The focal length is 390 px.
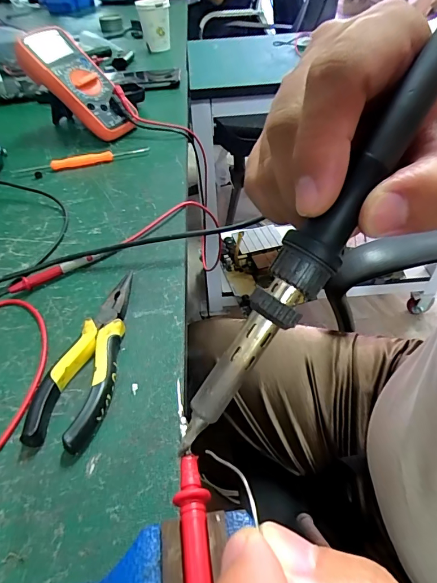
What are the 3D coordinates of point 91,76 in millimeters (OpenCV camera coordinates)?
(-177, -301, 543)

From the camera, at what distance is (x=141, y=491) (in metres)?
0.225

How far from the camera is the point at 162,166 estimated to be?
49.7 centimetres

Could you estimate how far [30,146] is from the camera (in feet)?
1.826

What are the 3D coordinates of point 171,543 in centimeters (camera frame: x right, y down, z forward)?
(-1.5, 8.0, 12.3)

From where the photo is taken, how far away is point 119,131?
21.64 inches

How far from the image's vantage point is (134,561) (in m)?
0.123

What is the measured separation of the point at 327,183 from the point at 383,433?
0.286 m

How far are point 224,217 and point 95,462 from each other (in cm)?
159.5

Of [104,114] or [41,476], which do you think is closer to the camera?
[41,476]

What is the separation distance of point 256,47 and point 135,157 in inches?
22.08

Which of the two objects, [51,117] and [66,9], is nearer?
[51,117]

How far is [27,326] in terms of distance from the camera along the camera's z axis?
31.9 cm

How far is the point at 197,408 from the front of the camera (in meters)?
0.143

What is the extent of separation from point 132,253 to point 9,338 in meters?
0.129

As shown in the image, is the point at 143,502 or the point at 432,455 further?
the point at 432,455

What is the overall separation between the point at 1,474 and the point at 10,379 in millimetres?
70

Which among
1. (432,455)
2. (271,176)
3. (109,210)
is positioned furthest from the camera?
(109,210)

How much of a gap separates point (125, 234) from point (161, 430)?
219mm

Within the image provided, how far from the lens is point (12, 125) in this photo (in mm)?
624

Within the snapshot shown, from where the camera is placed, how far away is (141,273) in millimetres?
356

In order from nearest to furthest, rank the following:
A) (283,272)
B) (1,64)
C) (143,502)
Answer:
(283,272), (143,502), (1,64)

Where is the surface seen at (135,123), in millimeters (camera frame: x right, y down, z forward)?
(-119, -242, 558)
